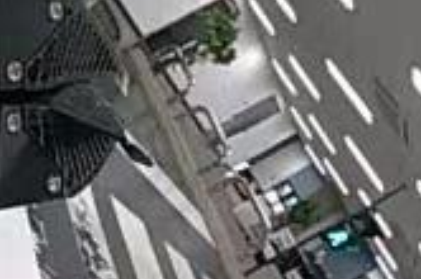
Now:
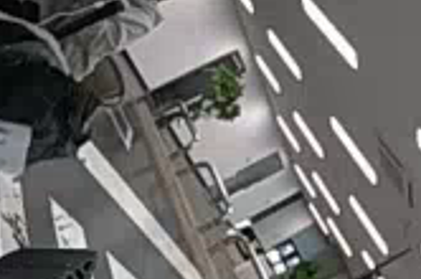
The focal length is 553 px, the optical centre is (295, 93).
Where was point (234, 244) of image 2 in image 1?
[233, 186]
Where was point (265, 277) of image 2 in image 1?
[264, 216]
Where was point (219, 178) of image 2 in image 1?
[216, 122]
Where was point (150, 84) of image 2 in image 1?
[144, 30]
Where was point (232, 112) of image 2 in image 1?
[227, 56]
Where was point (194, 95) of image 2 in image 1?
[188, 39]
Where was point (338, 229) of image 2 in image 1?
[334, 169]
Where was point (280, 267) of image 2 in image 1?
[278, 207]
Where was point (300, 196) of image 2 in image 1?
[297, 138]
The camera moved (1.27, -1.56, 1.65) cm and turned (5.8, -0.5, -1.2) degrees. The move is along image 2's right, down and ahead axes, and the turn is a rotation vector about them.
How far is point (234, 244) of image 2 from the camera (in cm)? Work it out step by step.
Match in image 1: (233, 186)
Lens distortion: small
With the camera's turn undone = (233, 186) rotated by (-5.8, 0.5, 1.2) degrees = (234, 243)
Parallax in y = 243 - 244 = -1 px, too small to triangulate
Estimated depth ≈ 751.0 cm
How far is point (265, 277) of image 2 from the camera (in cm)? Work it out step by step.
Match in image 1: (264, 216)
Lens distortion: small
With the camera's turn undone = (264, 216) rotated by (-5.8, 0.5, 1.2) degrees = (265, 276)
Parallax in y = 276 - 277 = -1 px, too small to triangulate
Estimated depth ≈ 745.6 cm
